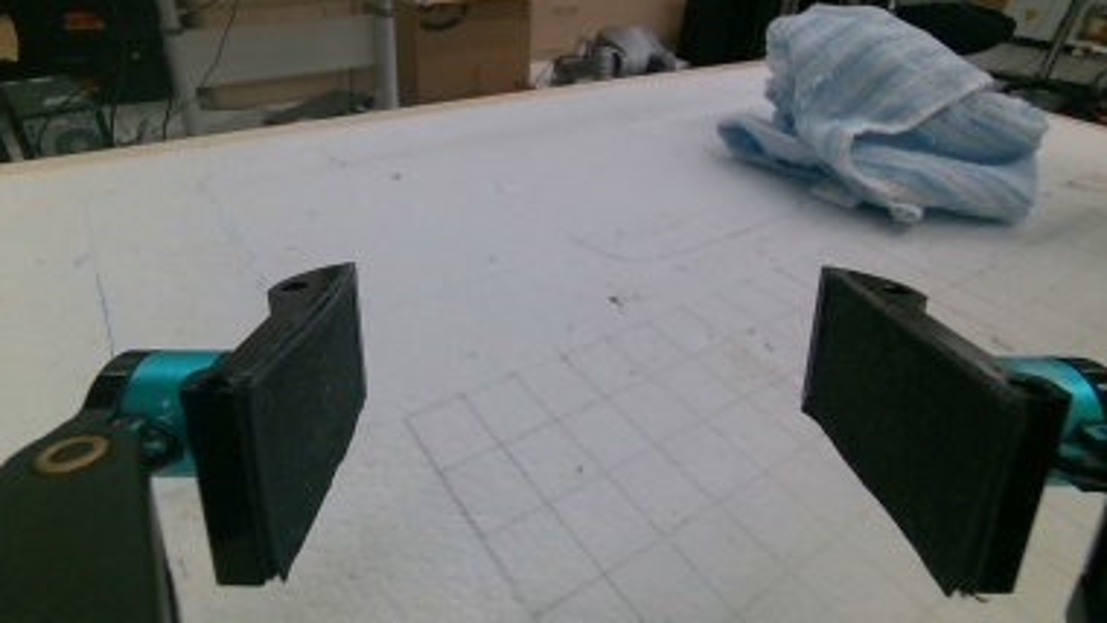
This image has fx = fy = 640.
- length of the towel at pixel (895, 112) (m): 0.154
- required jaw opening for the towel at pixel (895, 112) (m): 0.104
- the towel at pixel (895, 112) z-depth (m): 0.326
